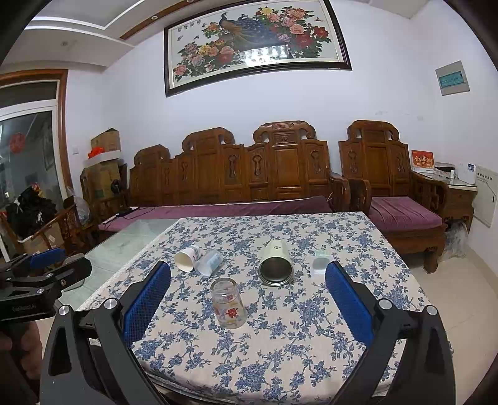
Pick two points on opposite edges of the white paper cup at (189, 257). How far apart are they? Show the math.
Physical span ~ 6.0 cm
Endpoints: (179, 251), (195, 262)
Apparent span = sqrt((195 - 179)**2 + (262 - 251)**2) = 19 px
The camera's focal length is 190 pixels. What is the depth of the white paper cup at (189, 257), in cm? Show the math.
Depth = focal length * physical span / apparent span = 190 * 6.0 / 19 = 60.0 cm
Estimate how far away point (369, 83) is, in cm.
116.4
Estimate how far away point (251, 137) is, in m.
1.593
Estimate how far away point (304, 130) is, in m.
1.454
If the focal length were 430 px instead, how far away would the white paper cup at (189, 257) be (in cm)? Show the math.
Depth = focal length * physical span / apparent span = 430 * 6.0 / 19 = 135.8 cm
